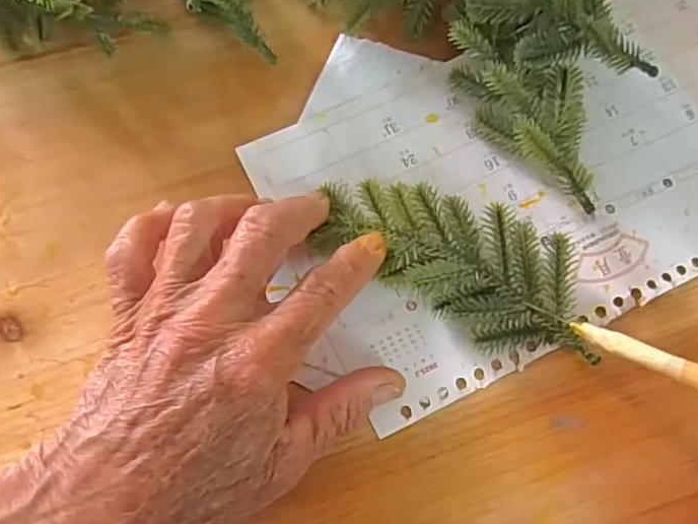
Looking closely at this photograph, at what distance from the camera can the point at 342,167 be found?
0.871 feet

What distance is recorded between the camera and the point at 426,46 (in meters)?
0.29

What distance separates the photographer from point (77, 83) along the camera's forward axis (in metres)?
0.28

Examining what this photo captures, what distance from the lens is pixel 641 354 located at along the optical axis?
0.696ft

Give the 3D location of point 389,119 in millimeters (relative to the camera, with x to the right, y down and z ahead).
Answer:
(18, -65, 273)

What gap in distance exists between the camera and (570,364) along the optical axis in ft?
0.79

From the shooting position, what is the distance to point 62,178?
0.26 m

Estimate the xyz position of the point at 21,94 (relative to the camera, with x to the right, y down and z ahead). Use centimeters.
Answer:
(-15.1, -7.7, 27.3)

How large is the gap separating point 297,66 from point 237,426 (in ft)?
0.58

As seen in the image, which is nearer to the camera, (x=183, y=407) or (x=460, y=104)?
(x=183, y=407)

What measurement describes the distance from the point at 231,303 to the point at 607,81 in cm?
21.1

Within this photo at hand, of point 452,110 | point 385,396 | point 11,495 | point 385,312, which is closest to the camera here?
point 11,495

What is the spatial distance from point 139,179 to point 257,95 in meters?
0.07

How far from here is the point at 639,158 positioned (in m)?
0.27

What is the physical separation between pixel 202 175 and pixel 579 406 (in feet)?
0.62

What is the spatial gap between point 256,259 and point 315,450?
0.238ft

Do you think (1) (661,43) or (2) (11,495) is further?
(1) (661,43)

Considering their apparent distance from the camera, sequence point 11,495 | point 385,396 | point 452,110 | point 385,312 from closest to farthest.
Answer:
point 11,495
point 385,396
point 385,312
point 452,110

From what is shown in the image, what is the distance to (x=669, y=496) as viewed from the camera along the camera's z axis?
0.22 metres

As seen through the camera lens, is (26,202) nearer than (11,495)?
No

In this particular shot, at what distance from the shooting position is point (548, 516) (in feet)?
0.71

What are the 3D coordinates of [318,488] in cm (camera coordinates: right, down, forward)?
(-1.2, 8.8, 21.9)

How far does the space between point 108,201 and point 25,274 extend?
46 millimetres
